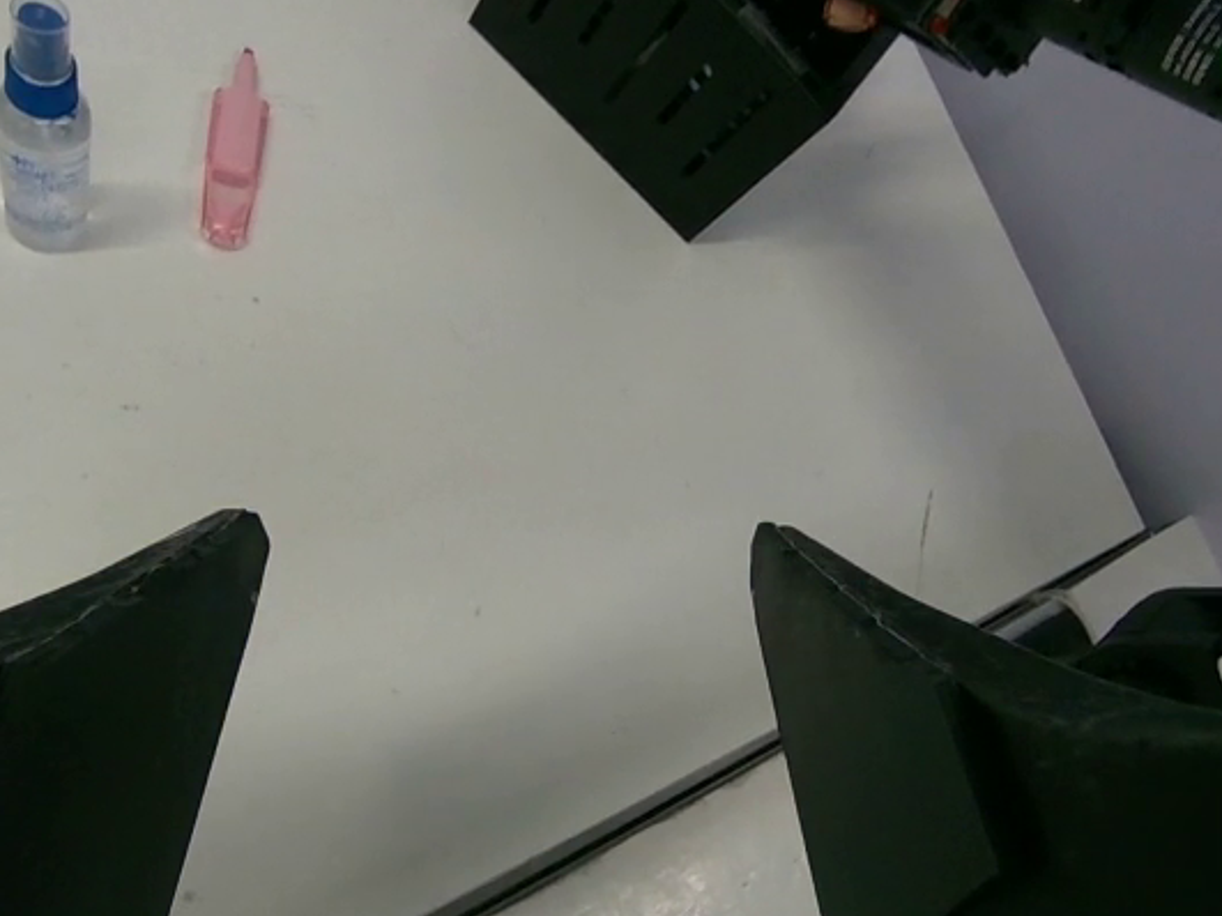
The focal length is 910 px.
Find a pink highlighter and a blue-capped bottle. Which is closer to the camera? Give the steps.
Pink highlighter: at (240, 111), depth ≈ 43.9 cm
Blue-capped bottle: at (44, 127), depth ≈ 31.6 cm
Depths: 31.6 < 43.9
Closer: blue-capped bottle
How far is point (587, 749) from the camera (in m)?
0.426
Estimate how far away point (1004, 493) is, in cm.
61.9
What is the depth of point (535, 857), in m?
0.399
